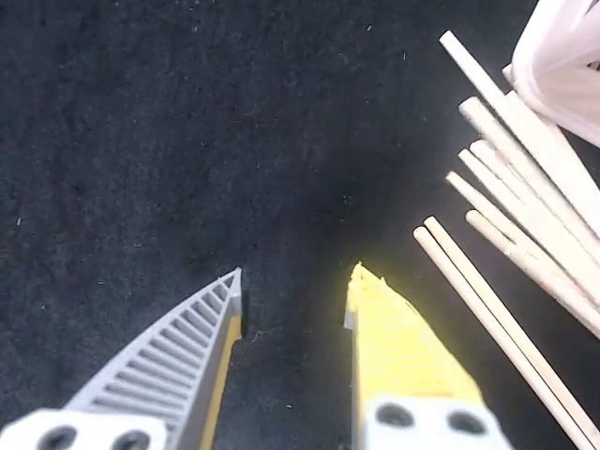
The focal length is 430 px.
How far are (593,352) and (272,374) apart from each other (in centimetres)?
13.8

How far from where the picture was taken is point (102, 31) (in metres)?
0.167

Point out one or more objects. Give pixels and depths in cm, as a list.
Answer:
- table [142, 141]: 17.1 cm

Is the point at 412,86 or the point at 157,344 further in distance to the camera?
the point at 412,86

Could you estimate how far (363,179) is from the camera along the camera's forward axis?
17.4cm

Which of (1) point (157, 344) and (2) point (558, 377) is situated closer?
(1) point (157, 344)

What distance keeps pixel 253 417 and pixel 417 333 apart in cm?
10.9

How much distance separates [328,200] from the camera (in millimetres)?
175

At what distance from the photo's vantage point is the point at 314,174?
17.4 cm

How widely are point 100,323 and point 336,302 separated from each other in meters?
0.098

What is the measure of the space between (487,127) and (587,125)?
3.8cm

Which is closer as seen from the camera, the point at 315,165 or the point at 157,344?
the point at 157,344

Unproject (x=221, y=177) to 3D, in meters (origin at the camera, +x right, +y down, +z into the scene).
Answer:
(-0.027, -0.017, 0.173)

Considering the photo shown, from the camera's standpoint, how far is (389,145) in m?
0.173

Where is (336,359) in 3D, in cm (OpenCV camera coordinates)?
(2.0, 5.9, 18.1)

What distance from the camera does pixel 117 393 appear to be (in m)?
0.083

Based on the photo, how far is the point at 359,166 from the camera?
174 mm

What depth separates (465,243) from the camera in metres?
0.177
